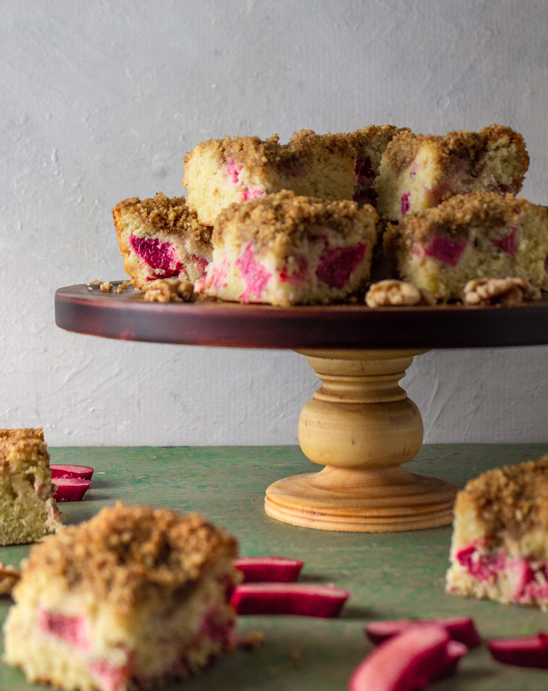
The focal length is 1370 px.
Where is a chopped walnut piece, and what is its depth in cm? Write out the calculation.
Pixel: (499, 291)
Edges: (462, 292), (539, 290)
Size in the image = √((539 - 462)² + (292 - 290)²) = 77 px
Physical size ≈ 3.4 cm
Distance from the camera = focal length · physical size / size in the image = 1370 · 3.4 / 77 = 60.5 cm
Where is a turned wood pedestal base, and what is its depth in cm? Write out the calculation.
Pixel: (361, 450)
Edges: (357, 351), (364, 531)
Size in the image = √((364 - 357)² + (531 - 351)²) = 180 px
Physical size ≈ 9.1 cm
Distance from the camera = focal length · physical size / size in the image = 1370 · 9.1 / 180 = 69.3 cm
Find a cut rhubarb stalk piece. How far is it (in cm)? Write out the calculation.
Pixel: (288, 600)
Edges: (232, 598), (345, 601)
Size in the image = √((345 - 232)² + (601 - 598)²) = 113 px
Physical size ≈ 4.7 cm
Distance from the camera = focal length · physical size / size in the image = 1370 · 4.7 / 113 = 57.0 cm
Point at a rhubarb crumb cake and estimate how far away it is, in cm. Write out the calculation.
Pixel: (290, 251)
Edges: (211, 260), (375, 238)
Size in the image = √((375 - 211)² + (260 - 238)²) = 165 px
Physical size ≈ 7.5 cm
Distance from the camera = focal length · physical size / size in the image = 1370 · 7.5 / 165 = 62.3 cm
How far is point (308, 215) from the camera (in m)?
0.61
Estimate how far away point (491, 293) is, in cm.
59.3
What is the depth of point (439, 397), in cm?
92.5
